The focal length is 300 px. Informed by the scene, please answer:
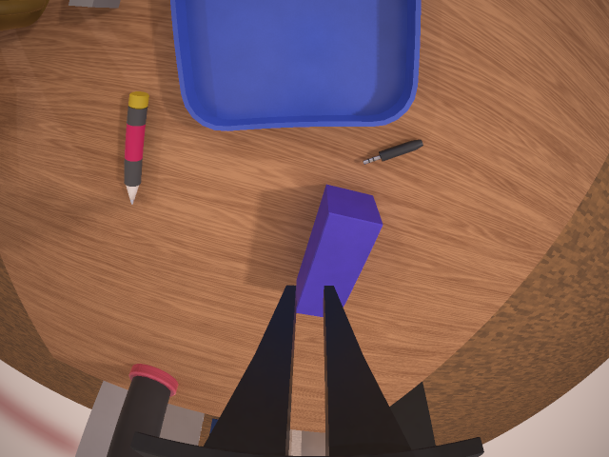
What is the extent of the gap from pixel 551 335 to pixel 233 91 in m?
2.476

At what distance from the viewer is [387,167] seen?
0.739 ft

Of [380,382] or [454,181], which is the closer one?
[454,181]

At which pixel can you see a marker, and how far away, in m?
(135, 141), 0.200 m

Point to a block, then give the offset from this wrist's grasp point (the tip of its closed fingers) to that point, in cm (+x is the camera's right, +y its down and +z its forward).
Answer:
[337, 247], offset (2.1, -1.5, 8.6)

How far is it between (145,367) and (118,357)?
0.189ft

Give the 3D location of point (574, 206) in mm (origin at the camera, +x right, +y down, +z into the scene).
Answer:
(292, -24, 235)

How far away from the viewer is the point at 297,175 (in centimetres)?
23.2

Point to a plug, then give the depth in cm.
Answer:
(396, 151), 21.0 cm

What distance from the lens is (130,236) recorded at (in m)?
0.270

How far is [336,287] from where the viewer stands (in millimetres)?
239

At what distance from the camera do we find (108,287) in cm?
31.7

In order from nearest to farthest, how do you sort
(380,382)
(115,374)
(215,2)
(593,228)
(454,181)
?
(215,2)
(454,181)
(380,382)
(115,374)
(593,228)

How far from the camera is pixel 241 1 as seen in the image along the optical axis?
0.155 meters

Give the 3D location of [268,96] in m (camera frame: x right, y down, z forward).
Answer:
(-0.025, -0.091, 0.194)

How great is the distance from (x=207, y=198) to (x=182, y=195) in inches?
0.93

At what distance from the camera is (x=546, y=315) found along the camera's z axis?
144.4cm

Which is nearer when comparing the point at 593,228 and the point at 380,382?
the point at 380,382

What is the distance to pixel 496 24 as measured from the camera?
0.504 feet

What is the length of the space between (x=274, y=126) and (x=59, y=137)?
21.0 cm
